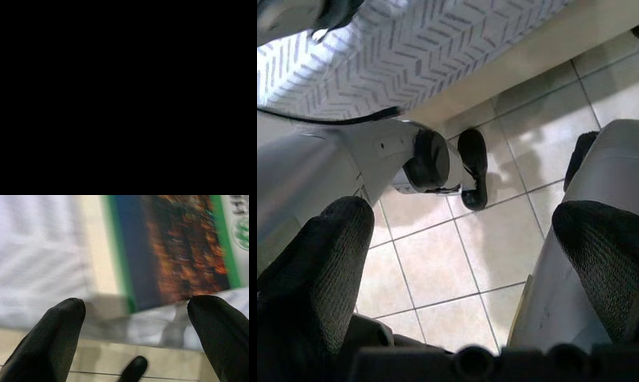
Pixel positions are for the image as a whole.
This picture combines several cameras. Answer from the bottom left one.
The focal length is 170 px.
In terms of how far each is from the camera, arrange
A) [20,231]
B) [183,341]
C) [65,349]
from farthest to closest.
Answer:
[183,341] → [20,231] → [65,349]

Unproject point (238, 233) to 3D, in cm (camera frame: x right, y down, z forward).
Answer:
(7.3, -3.5, 10.5)

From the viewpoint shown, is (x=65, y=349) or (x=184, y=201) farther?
(x=184, y=201)

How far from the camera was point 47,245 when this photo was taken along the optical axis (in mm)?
97

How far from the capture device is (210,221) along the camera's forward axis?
0.104 meters

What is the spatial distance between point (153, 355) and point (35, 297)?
0.614 meters

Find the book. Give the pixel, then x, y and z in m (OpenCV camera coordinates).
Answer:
(179, 248), at (0.034, -0.024, 0.101)

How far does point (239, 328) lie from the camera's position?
6.2cm

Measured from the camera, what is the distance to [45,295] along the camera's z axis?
100mm

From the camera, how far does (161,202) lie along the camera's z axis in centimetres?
9.9

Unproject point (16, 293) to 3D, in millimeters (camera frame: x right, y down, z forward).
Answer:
(-63, 3, 97)

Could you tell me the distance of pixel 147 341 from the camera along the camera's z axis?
119mm

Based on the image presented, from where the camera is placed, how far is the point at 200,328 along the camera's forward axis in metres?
0.087

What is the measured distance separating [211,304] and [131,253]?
49 mm

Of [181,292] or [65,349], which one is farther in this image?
[181,292]

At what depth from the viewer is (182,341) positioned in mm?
121

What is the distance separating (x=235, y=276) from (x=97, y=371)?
1.985 ft

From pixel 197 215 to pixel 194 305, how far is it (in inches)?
2.22
